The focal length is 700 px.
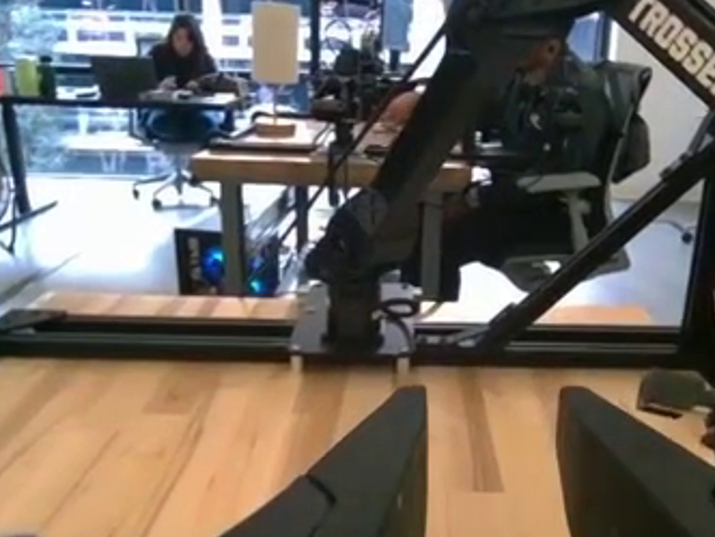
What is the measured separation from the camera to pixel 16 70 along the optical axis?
12.711 feet

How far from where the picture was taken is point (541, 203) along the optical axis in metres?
2.171

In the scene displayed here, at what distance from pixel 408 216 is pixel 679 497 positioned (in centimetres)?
60.0

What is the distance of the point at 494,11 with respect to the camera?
1.638 ft

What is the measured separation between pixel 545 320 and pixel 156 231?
351.3cm

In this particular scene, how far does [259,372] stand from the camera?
2.328 feet

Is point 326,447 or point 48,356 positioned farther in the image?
point 48,356

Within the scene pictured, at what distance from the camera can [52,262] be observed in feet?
11.883

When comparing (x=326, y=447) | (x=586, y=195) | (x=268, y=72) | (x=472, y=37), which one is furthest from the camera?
(x=268, y=72)

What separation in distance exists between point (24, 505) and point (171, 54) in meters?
3.532

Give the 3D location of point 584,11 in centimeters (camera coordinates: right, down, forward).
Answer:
(15.3, -17.2, 46.1)

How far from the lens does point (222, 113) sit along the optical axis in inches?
143.51

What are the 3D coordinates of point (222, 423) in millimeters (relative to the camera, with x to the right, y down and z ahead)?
(-114, 134, 612)

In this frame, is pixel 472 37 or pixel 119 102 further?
pixel 119 102

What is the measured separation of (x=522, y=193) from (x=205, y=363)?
5.262ft

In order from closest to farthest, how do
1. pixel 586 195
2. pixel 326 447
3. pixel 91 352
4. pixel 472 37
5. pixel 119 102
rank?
pixel 472 37 → pixel 326 447 → pixel 91 352 → pixel 586 195 → pixel 119 102

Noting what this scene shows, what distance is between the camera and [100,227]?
162.78 inches

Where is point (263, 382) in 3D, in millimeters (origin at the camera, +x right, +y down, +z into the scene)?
(-89, 112, 688)

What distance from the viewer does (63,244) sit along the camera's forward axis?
3.868 m

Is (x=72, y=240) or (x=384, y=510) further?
(x=72, y=240)

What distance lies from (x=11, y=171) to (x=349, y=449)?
174.13 inches

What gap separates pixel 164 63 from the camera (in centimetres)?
374.5

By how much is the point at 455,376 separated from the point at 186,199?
365.8cm
